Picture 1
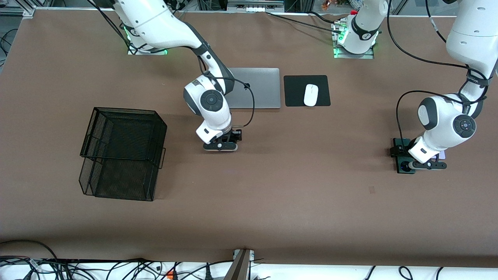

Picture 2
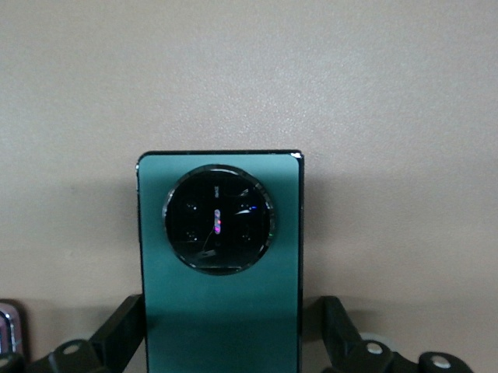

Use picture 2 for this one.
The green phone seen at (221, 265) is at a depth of 5 inches.
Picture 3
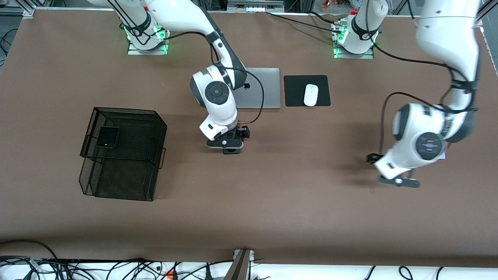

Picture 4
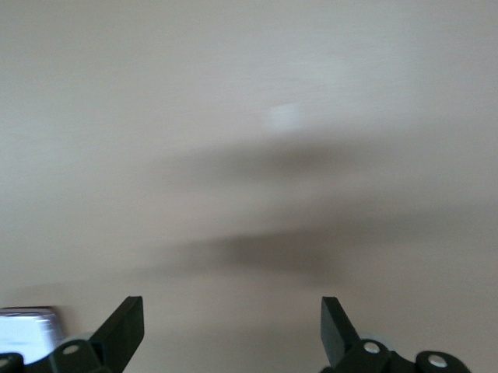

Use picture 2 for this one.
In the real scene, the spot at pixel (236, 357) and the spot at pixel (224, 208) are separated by 3 inches, point to point.
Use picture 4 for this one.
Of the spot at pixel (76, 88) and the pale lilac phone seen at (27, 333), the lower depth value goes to the spot at pixel (76, 88).
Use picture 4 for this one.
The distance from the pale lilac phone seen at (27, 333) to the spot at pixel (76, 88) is 9 inches.
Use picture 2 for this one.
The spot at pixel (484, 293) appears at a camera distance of 5 inches.
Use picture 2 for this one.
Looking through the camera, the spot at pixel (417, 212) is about 5 inches away.
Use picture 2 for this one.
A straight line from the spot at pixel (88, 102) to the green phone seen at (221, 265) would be 4 inches long.
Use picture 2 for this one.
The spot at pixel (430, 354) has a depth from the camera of 4 inches.
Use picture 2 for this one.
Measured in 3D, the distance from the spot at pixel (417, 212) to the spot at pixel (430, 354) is 2 inches.
